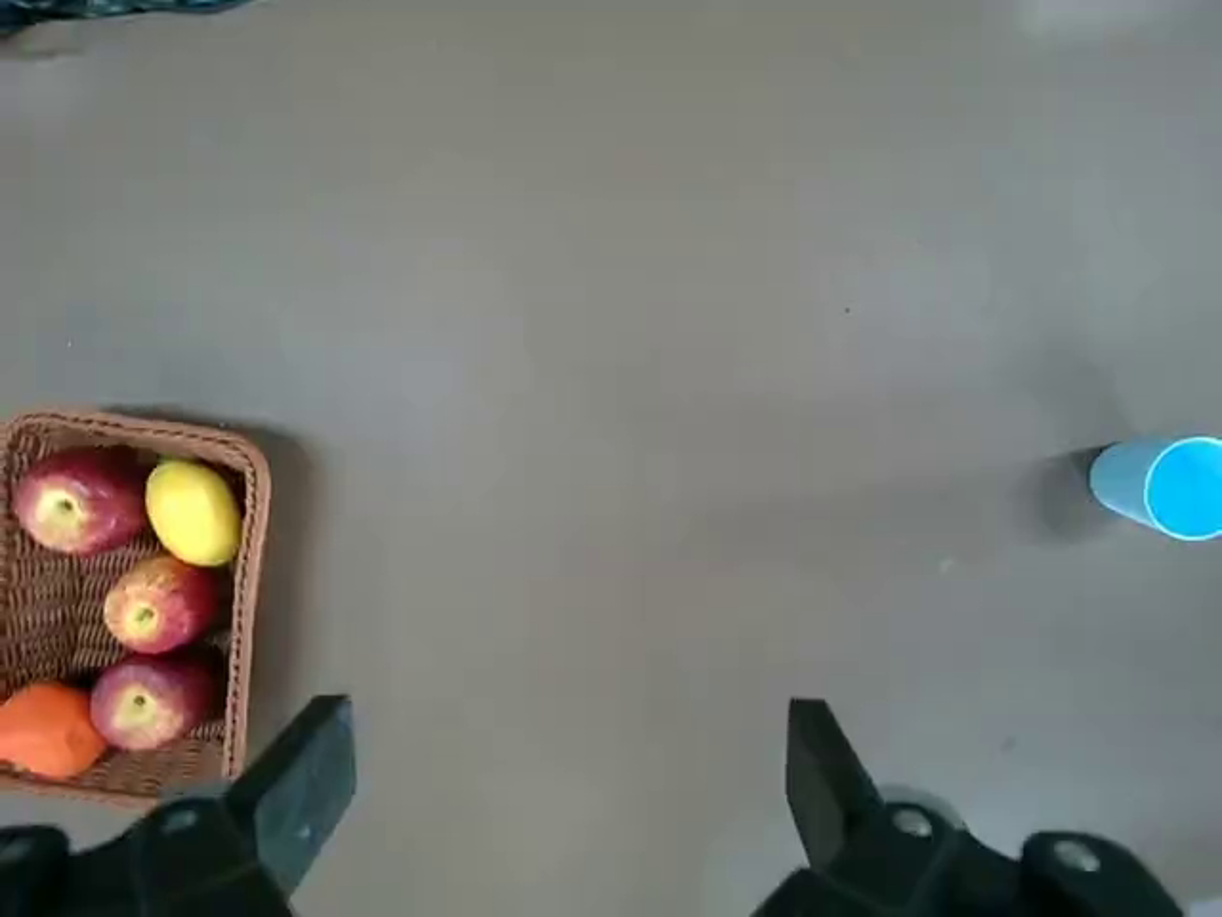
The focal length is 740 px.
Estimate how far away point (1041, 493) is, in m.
0.617
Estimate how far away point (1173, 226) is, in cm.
59.8
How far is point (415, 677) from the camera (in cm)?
61.7
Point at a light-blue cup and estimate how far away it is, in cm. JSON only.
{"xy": [1159, 482], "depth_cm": 53.4}
